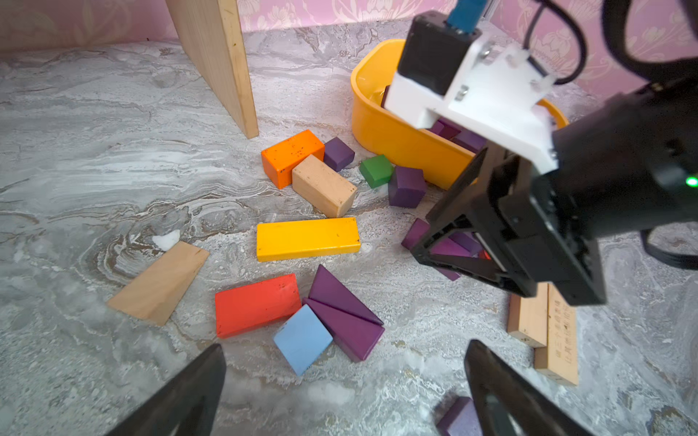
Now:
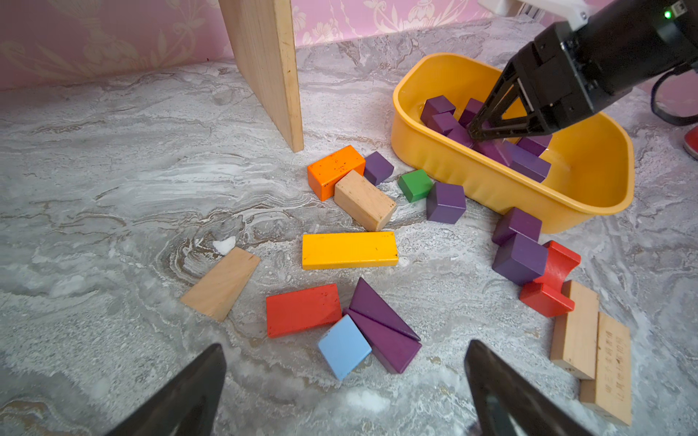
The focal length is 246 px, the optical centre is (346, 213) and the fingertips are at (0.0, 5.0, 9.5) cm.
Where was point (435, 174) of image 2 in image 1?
[396, 159]
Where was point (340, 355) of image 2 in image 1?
[299, 348]
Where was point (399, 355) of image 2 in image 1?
[362, 342]
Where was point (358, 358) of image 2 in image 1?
[319, 349]
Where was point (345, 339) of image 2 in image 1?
[304, 331]
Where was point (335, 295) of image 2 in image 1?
[294, 286]
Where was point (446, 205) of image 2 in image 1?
[407, 190]
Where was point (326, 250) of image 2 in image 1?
[284, 240]
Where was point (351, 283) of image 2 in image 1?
[312, 273]
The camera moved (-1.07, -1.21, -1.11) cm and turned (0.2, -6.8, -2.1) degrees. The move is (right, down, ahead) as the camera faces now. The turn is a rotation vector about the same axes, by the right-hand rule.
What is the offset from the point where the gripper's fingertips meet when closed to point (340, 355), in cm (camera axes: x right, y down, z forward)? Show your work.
Match in image 1: (299, 348)
Lens distortion: small
With the camera's turn undone = (299, 348) rotated by (-0.2, 6.8, 2.1) degrees = (324, 346)
Parallax in x = 324 − 340 = -16 px
Pixels from centre = 324 − 346 = -22 px
Depth = (focal length × move right − pixels from centre × move ahead) ÷ parallax = (246 × (-1.07) − (-22) × (-1.11)) ÷ (-16) = (-263.22 − 24.42) ÷ (-16) = -287.64 ÷ (-16) = 18.0 cm
Right of the camera ≈ -0.4 cm
Down from the camera ≈ 9.8 cm
Offset = (right, down, depth) − fingertips = (-0.4, 9.8, 18.0) − (0.0, 5.0, 9.5) = (-0.4, 4.8, 8.5) cm
If I closed now, would that point be between the fingertips? no
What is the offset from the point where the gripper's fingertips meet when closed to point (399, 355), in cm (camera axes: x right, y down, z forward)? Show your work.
Match in image 1: (362, 342)
Lens distortion: small
With the camera's turn undone = (362, 342) rotated by (-0.2, 6.8, 2.1) degrees = (387, 346)
Parallax in x = 387 − 399 = -12 px
Pixels from centre = 387 − 346 = 41 px
Depth = (focal length × move right − pixels from centre × move ahead) ÷ parallax = (246 × (-1.07) − 41 × (-1.11)) ÷ (-12) = (-263.22 − (-45.51)) ÷ (-12) = -217.71 ÷ (-12) = 18.1 cm
Right of the camera ≈ 4.0 cm
Down from the camera ≈ 9.8 cm
Offset = (right, down, depth) − fingertips = (4.0, 9.8, 18.1) − (0.0, 5.0, 9.5) = (4.0, 4.8, 8.6) cm
If I closed now, would that point be between the fingertips? no
